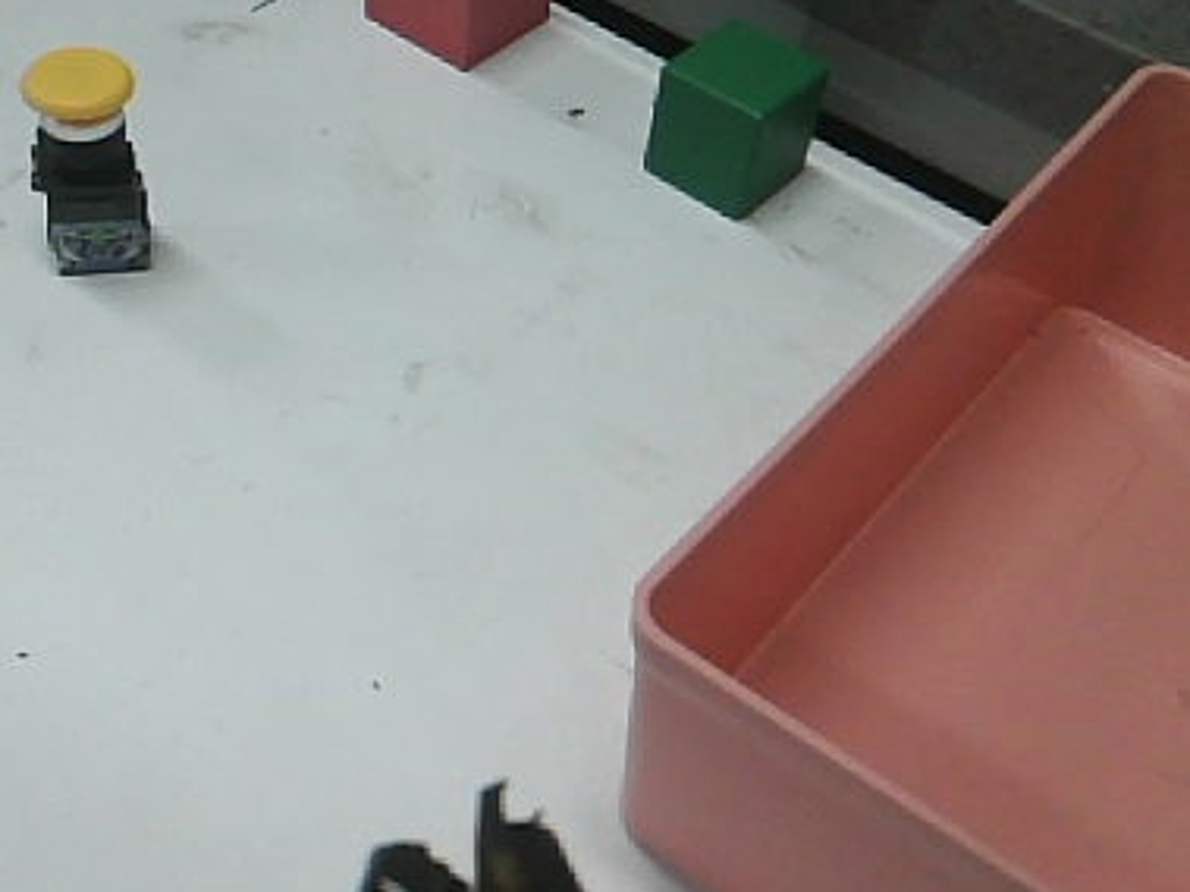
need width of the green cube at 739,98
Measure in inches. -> About 2.6 in
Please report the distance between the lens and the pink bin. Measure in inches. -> About 18.6 in
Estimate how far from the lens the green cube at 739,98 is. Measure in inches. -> About 23.1 in
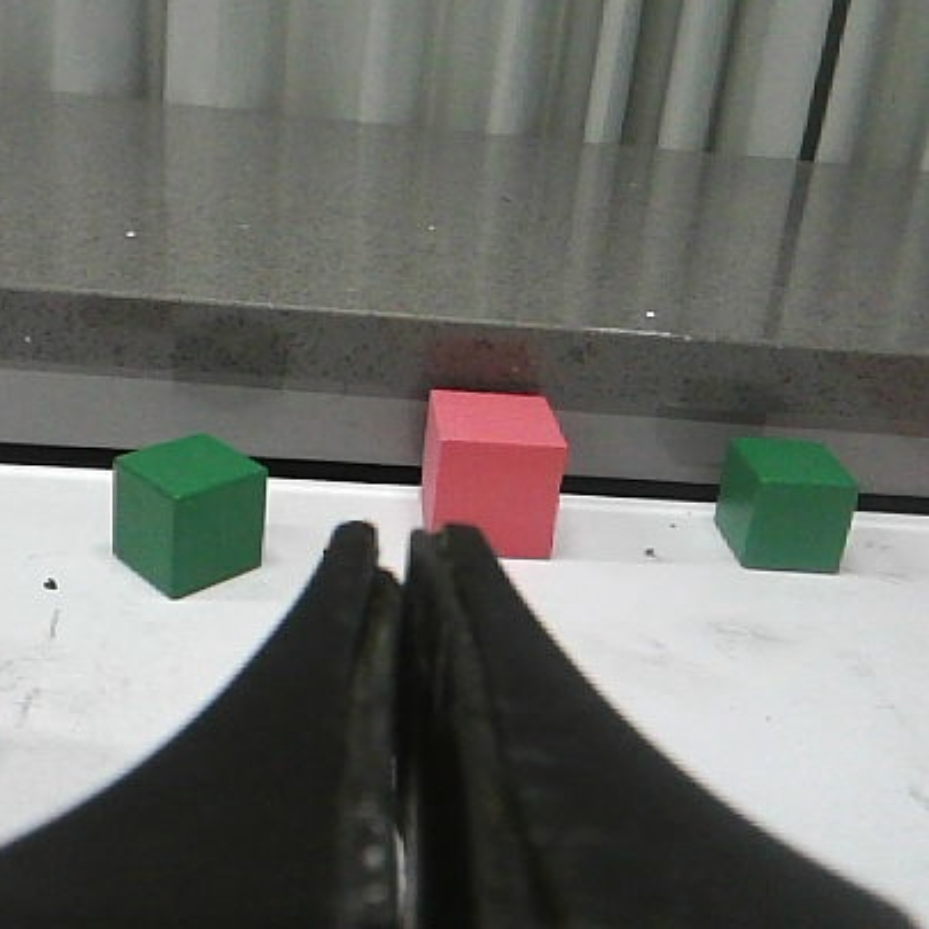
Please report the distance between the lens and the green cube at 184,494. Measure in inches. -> About 18.4 in
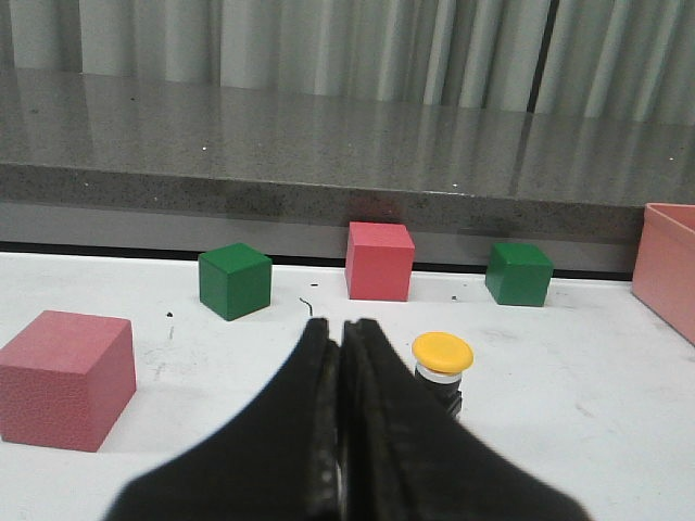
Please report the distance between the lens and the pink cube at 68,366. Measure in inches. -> About 12.3 in
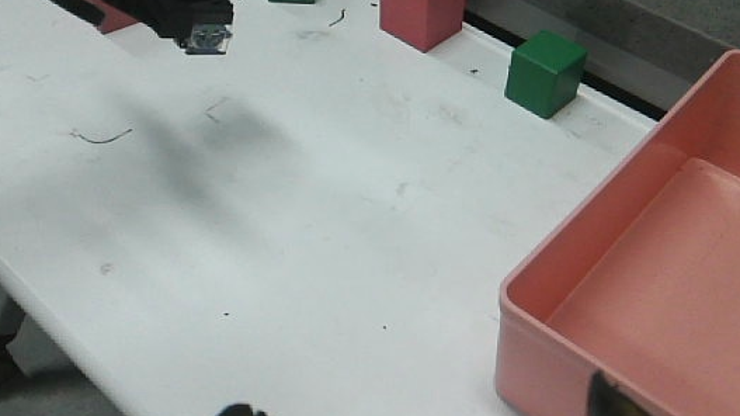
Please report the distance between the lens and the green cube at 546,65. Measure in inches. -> About 23.1 in
